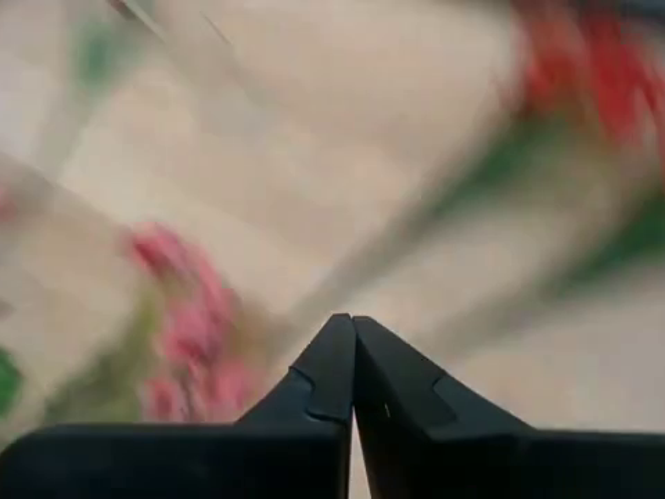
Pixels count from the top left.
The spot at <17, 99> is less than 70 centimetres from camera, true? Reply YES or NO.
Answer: YES
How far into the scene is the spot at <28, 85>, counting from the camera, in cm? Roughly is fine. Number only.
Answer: 41
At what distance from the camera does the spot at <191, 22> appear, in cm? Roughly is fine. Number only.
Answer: 39
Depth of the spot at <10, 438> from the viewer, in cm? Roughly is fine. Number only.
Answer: 32
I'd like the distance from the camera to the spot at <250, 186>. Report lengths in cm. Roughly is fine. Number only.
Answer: 34
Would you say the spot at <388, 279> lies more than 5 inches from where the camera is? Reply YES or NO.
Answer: YES
